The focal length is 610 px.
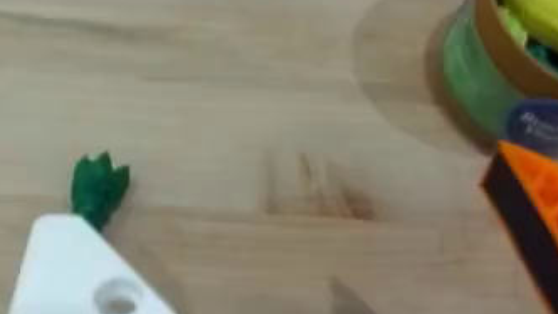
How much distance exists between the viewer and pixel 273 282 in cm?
39.1

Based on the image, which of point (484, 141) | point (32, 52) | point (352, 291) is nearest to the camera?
point (352, 291)

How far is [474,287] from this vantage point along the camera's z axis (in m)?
0.42

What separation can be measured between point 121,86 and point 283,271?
0.18 meters

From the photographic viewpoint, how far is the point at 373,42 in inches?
20.27

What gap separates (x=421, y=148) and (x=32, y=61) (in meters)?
0.29

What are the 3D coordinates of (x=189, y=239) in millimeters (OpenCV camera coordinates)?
(-59, 54, 393)

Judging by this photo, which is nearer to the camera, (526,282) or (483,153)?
(526,282)

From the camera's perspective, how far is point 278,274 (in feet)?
1.29

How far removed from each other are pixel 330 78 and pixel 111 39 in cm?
17.2

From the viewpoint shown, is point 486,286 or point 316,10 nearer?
point 486,286

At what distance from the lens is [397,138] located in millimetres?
471

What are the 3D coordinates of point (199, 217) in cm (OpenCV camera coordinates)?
(-5.3, 4.0, 40.2)

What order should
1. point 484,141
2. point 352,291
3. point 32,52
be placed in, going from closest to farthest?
point 352,291
point 32,52
point 484,141

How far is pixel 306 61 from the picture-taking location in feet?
1.61

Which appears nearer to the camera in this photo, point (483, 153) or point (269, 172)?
point (269, 172)

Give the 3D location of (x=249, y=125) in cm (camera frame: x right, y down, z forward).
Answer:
(-2.2, -2.3, 45.0)

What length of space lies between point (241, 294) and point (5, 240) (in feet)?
0.50

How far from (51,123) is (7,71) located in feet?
0.19

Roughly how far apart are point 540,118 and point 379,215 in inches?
4.72

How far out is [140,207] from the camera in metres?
0.40

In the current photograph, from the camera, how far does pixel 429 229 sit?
17.19 inches

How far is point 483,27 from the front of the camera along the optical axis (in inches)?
16.60
